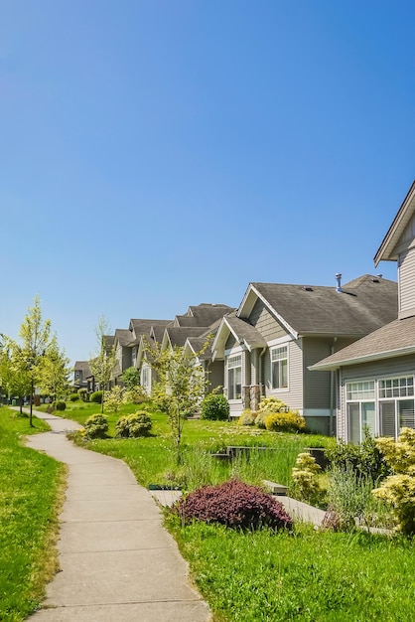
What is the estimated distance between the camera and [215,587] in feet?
19.3

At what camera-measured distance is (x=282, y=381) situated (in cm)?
2648

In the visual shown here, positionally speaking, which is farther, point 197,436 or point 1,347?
point 1,347

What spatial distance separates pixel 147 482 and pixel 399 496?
235 inches

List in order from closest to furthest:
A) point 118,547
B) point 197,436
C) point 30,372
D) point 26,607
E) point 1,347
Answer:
point 26,607
point 118,547
point 197,436
point 30,372
point 1,347

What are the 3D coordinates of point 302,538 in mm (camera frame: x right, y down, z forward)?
(1212, 2901, 7926)

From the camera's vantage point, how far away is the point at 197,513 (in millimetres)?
8633

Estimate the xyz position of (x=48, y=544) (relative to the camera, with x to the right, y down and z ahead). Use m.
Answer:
(-1.97, 2.88, 7.66)

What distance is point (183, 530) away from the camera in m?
8.11

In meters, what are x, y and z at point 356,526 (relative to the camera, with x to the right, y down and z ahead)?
(2.11, 3.04, 8.77)

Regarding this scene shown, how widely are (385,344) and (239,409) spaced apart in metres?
14.1

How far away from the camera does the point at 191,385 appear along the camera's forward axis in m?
17.7

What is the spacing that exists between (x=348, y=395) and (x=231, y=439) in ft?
13.6

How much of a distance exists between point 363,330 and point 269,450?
12421 millimetres

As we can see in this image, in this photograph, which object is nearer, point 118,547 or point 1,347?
point 118,547

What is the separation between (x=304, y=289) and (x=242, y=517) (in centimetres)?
2199

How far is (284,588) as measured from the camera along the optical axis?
5691 millimetres

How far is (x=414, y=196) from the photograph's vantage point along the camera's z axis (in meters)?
17.5

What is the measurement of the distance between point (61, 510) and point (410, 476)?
5427 mm

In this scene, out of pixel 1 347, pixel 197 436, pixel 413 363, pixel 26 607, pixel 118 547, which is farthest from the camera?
pixel 1 347

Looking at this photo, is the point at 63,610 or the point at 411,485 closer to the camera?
the point at 63,610

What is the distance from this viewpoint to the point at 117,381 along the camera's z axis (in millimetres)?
63125

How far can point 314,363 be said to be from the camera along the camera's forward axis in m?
24.5
